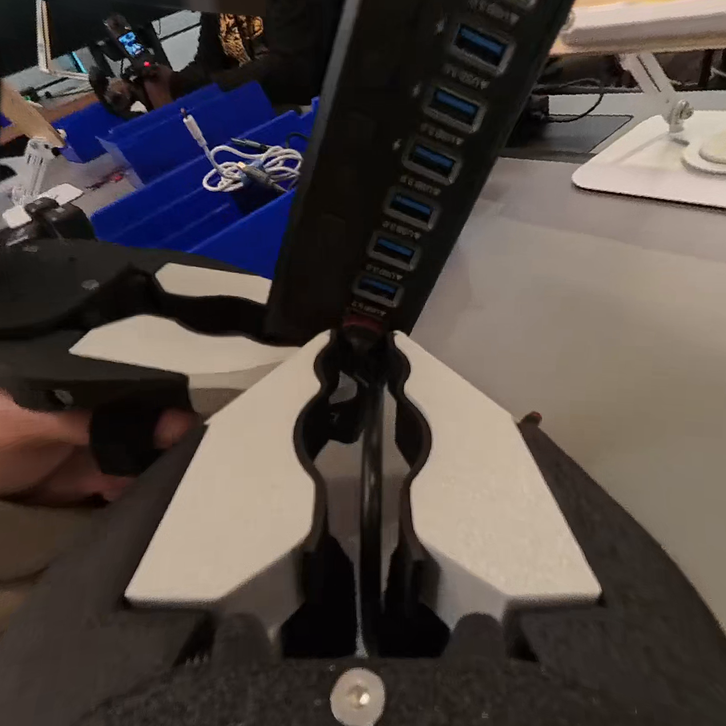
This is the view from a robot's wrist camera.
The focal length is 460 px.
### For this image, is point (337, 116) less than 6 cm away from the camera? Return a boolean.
false

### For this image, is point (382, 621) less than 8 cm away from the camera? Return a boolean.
false

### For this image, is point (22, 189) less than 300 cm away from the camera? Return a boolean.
true

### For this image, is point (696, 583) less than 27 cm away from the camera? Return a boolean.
true

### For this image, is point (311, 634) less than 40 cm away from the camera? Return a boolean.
true

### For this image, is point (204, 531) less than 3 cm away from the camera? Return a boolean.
false

